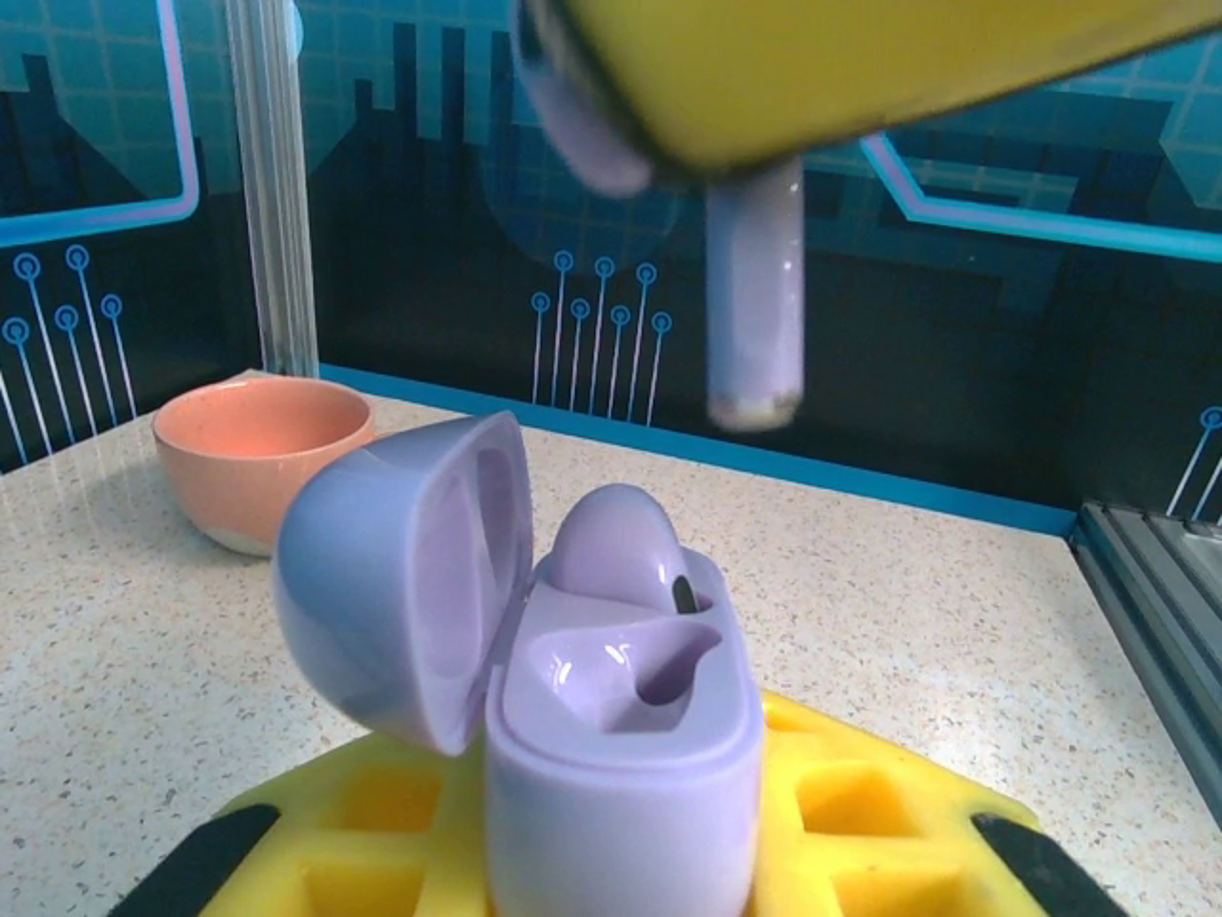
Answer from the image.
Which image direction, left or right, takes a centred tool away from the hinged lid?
right
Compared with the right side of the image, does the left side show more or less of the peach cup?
more
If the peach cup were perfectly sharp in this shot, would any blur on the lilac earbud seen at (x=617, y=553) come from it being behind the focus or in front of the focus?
in front of the focus
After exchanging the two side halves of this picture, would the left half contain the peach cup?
no
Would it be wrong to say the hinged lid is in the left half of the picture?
no
